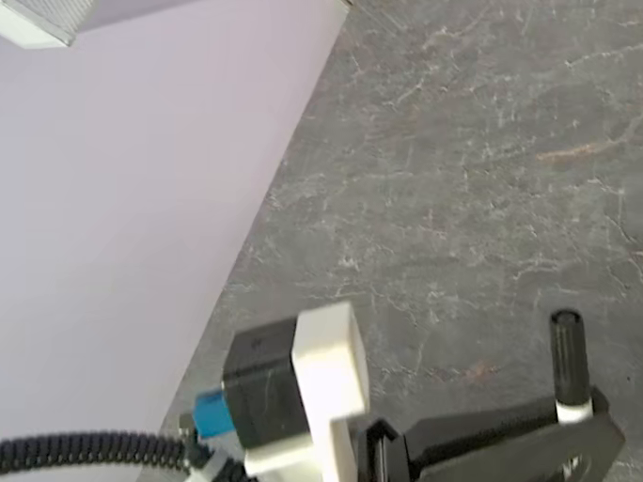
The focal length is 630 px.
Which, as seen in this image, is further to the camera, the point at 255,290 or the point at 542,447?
the point at 255,290

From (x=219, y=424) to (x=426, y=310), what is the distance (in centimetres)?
32.1

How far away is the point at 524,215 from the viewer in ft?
1.59

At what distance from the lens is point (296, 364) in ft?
0.73

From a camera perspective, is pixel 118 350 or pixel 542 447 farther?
pixel 118 350

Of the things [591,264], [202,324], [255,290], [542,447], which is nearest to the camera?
[542,447]

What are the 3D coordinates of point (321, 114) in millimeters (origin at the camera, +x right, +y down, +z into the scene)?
(5, -150, 795)

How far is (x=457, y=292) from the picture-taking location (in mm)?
513

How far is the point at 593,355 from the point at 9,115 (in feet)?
2.01

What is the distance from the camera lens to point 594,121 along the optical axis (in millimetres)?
460

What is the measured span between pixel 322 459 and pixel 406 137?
45.2 cm

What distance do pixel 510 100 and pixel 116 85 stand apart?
449mm

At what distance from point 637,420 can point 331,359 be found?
0.795ft

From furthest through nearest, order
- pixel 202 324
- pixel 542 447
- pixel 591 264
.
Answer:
pixel 202 324 > pixel 591 264 > pixel 542 447

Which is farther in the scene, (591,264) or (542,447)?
(591,264)

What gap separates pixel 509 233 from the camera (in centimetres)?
49.1

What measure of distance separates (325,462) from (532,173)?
335 mm

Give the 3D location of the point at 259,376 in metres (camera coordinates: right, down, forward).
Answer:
(-0.018, 0.041, 0.226)

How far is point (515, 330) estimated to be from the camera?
456mm

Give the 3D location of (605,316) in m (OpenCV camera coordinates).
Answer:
(0.192, 0.048, 0.401)

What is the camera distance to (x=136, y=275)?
0.80 meters

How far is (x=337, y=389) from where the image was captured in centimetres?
22.4

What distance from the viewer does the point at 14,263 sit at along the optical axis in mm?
742
